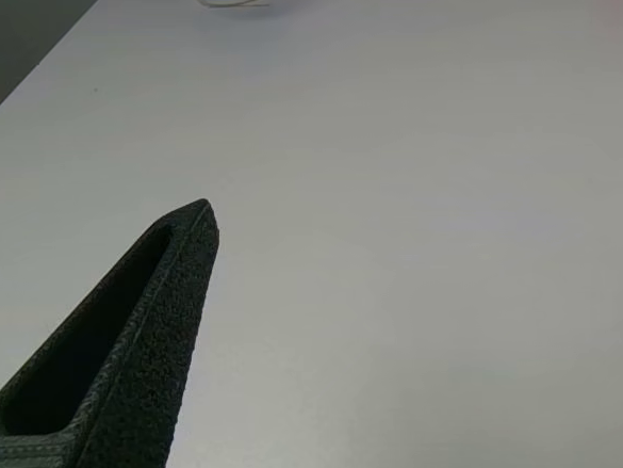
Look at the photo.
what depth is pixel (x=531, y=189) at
321 mm

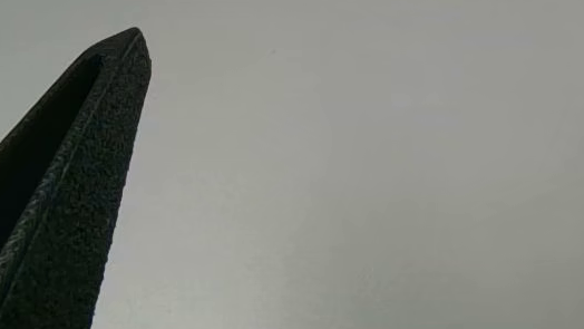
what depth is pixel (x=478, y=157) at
267 mm

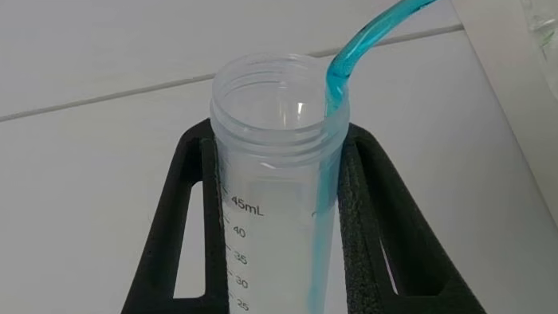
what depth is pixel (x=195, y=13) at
409 mm

